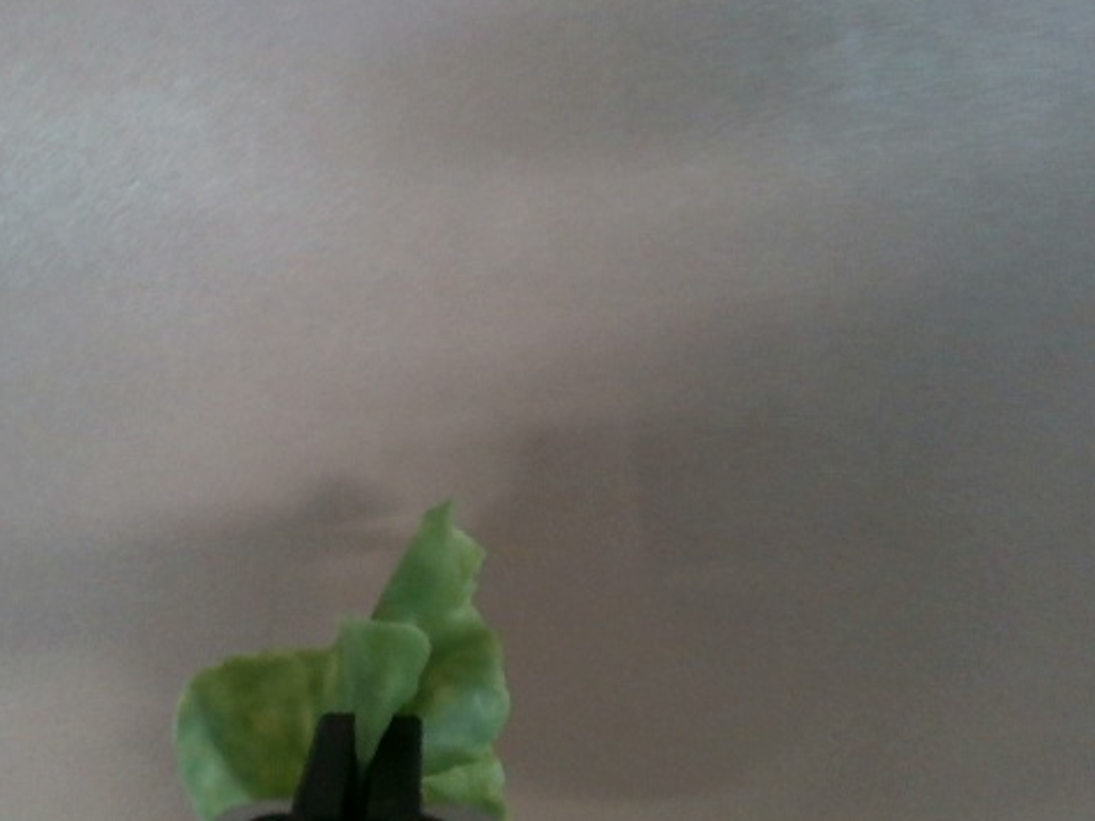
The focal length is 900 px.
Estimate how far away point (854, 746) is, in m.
0.26
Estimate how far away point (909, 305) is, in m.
0.22
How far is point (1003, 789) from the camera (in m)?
0.27
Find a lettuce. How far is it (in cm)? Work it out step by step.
Position in the image: (425, 658)
Opposite edges: (224, 661), (501, 661)
Apparent size = 501 − 224 = 277 px
Actual size ≈ 5.3 cm
Distance from the camera = focal length × actual size ÷ apparent size = 900 × 5.3 ÷ 277 = 17.2 cm
